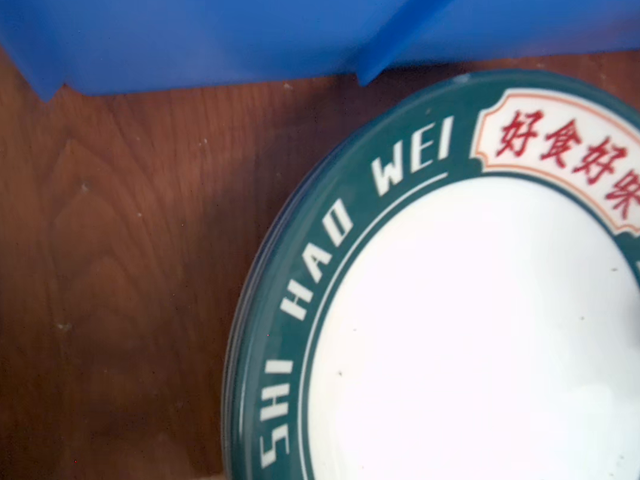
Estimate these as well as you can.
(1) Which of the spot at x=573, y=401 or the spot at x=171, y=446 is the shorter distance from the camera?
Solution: the spot at x=171, y=446
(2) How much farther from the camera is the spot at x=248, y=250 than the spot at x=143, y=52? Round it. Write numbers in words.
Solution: four centimetres
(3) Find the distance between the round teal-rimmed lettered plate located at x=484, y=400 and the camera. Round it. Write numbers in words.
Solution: fifteen centimetres
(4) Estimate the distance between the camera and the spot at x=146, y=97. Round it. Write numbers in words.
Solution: thirteen centimetres
